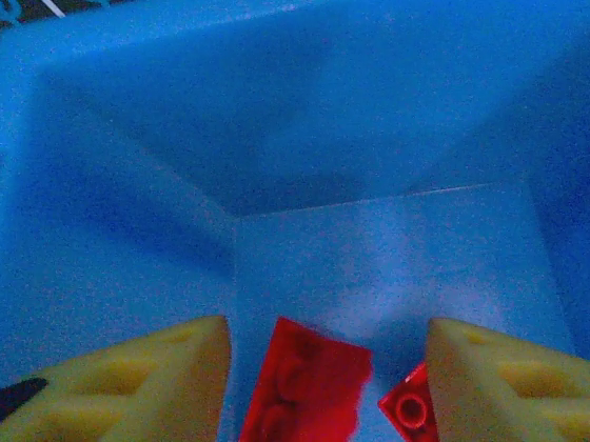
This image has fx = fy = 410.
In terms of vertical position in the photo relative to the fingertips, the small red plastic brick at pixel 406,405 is further down.
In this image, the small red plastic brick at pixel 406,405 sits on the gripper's right.
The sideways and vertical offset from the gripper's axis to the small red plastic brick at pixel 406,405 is 0.026m right and 0.049m down.
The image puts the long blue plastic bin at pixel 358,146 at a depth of 0.125m.
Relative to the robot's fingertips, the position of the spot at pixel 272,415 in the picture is lower.
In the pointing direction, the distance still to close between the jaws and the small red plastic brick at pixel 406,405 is 0.018m.
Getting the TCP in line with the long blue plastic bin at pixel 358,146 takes 0.010m right and 0.027m up.
